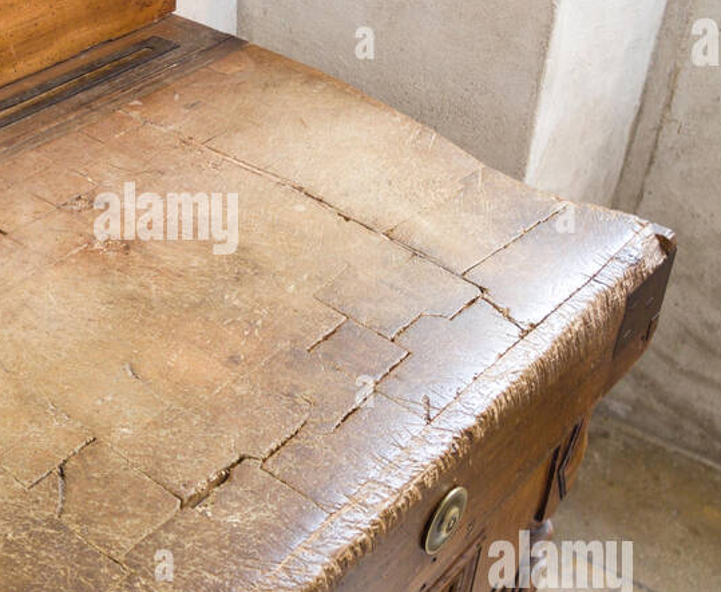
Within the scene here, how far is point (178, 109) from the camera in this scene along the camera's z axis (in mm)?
1890

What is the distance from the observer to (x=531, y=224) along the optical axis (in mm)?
1745

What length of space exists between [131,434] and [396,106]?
1.28 m

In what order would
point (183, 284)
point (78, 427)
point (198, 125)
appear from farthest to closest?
point (198, 125) > point (183, 284) > point (78, 427)

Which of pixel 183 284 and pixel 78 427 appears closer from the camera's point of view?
pixel 78 427

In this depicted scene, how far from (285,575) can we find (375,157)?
835 millimetres

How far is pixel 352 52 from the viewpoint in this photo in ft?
7.85

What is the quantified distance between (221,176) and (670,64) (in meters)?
1.28

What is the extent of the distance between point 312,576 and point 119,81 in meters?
1.05

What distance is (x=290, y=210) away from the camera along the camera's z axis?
1.69 meters

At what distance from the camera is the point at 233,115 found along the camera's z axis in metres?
1.89

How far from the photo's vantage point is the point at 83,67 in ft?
6.48

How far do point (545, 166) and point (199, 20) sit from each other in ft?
2.40

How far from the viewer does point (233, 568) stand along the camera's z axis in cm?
116

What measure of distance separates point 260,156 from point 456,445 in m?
0.63

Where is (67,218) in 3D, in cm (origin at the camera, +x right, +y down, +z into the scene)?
(-40, -10, 160)

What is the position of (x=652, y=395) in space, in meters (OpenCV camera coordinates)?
(0.68, 0.24, 3.03)

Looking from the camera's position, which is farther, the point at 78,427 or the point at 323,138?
the point at 323,138

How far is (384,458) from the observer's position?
51.9 inches

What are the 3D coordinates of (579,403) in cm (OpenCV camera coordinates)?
(29, 15, 170)

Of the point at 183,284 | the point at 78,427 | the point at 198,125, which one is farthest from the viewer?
the point at 198,125

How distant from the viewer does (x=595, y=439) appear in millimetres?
3036
